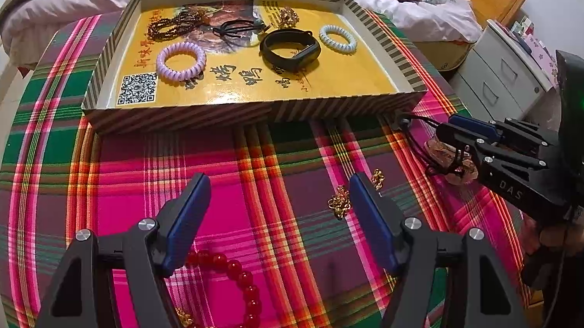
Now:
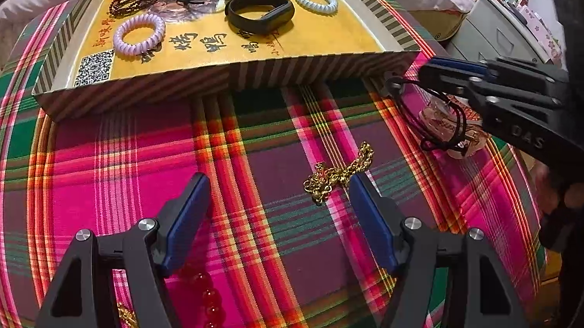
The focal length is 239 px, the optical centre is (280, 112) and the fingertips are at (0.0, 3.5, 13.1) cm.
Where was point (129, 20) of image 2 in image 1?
[170, 46]
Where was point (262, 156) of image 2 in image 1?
[294, 178]
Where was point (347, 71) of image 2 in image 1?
[365, 108]
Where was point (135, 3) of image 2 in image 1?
[173, 29]
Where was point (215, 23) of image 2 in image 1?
[251, 57]
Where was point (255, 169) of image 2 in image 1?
[289, 189]
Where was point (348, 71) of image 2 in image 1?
[365, 109]
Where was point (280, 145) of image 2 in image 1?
[309, 170]
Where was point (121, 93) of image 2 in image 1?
[172, 117]
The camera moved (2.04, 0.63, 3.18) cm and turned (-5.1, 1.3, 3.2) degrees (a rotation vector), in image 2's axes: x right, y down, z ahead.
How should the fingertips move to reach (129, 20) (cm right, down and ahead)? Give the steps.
Match in image 1: (170, 46)
Lens distortion: too large to triangulate
Depth ≈ 18.1 cm
Right of the camera ≈ -14.4 cm
Down from the camera ≈ -8.7 cm
Offset = (right, down, depth) - fingertips = (-14.4, -8.7, 18.1) - (0.0, 3.5, 13.1) = (-14.4, -12.2, 5.0) cm
Between the fingers? no
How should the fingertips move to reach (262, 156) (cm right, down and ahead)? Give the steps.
Match in image 1: (294, 178)
Lens distortion: small
Without the rotation = (294, 178) rotated by (5.1, -1.3, -3.2) degrees = (291, 155)
Disparity in x = 291 - 262 = 29 px
Pixels from centre = 291 - 280 = 11 px
Depth = (focal length × move right - pixels from centre × move ahead) / disparity = (239 × 2.04 - 11 × 3.18) / 29 = (487.56 - 34.98) / 29 = 452.58 / 29 = 15.6 cm
Right of the camera = (x - centre x) × depth / focal length = (262 - 280) × 15.6 / 239 = -1.2 cm
Down from the camera = (y - centre y) × depth / focal length = (156 - 112) × 15.6 / 239 = 2.9 cm
Offset = (right, down, depth) - fingertips = (-1.2, 2.9, 15.6) - (0.0, 3.5, 13.1) = (-1.2, -0.6, 2.5) cm
Between the fingers? no
